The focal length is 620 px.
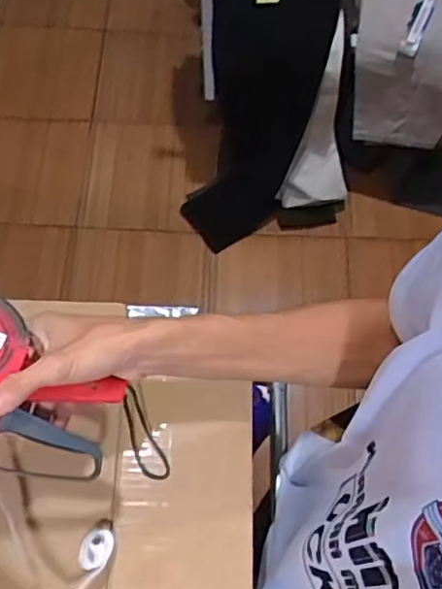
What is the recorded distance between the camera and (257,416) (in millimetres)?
988

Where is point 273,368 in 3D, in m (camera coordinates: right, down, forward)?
(0.046, 0.064, 0.540)

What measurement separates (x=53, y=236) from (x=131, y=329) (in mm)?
1418

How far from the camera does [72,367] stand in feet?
1.579

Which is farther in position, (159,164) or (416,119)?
(159,164)

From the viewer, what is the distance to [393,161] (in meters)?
1.755

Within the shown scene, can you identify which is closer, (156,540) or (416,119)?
(156,540)

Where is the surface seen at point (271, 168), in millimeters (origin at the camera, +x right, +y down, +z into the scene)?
(145, -362, 1807)

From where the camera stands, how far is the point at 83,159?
200.9cm

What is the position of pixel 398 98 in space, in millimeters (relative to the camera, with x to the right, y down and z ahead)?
(455, -502, 1611)

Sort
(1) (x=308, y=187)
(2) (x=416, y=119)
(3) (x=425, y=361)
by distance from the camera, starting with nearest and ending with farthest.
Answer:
(3) (x=425, y=361) < (2) (x=416, y=119) < (1) (x=308, y=187)

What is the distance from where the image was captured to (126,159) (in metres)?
1.887

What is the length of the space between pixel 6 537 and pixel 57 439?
0.397ft

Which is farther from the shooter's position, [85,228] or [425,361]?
[85,228]

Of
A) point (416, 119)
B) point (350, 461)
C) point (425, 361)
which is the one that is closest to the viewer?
point (425, 361)

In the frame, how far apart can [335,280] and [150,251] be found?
1.914 feet

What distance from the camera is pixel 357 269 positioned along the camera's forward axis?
1.926 meters

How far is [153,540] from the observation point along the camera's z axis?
0.567m

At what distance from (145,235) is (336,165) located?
0.593 meters

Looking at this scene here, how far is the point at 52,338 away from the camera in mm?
511

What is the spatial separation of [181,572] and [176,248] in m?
1.427

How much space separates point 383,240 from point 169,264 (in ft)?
2.166

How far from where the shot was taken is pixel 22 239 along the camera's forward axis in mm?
1852
